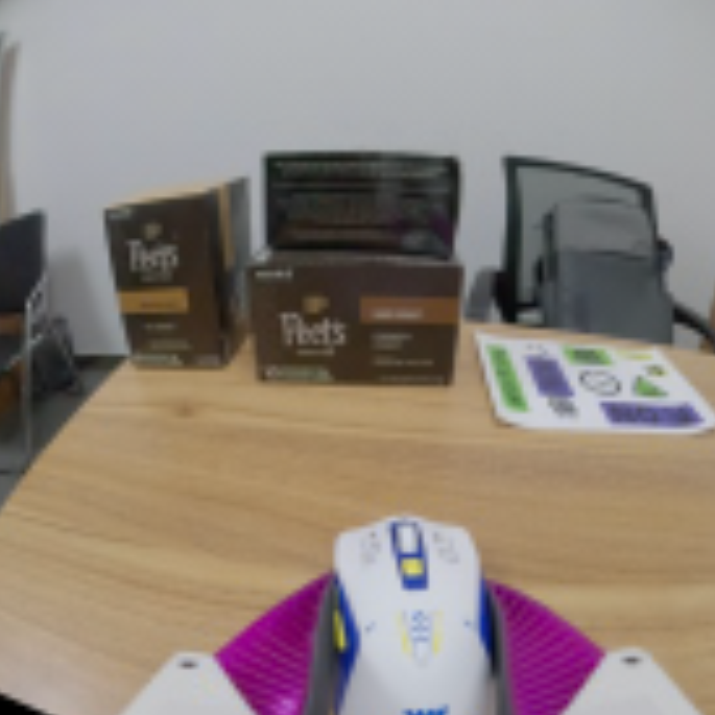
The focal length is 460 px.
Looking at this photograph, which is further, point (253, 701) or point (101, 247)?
point (101, 247)

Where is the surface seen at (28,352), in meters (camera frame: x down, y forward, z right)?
(-0.069, 1.486, -1.341)

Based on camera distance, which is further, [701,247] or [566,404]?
[701,247]

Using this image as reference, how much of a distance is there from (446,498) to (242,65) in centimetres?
162.9

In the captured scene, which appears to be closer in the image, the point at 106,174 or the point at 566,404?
the point at 566,404

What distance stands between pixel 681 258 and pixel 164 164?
6.399 feet

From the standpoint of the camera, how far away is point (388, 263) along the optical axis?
0.299m

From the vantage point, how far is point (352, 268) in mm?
302

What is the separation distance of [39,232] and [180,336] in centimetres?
176.0

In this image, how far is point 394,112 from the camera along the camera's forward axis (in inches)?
52.75

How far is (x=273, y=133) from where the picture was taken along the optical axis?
4.703ft

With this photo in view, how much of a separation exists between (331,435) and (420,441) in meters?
0.058

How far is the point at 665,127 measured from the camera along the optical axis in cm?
114.0

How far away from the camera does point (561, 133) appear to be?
125.6 centimetres

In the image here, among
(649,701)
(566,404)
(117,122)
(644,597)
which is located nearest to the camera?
(649,701)

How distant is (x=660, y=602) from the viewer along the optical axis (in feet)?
0.538

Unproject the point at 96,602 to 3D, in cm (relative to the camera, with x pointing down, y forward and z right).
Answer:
(11.6, 17.6, -13.5)

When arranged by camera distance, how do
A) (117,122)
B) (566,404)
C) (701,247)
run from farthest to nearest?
(117,122) > (701,247) > (566,404)

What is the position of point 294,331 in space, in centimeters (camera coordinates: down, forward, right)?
(-1.9, 32.4, -4.5)

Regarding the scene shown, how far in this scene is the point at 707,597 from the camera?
0.523 feet

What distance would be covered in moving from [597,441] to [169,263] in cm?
33.9

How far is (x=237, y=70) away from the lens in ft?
4.386

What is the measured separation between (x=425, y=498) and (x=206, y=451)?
14.2cm
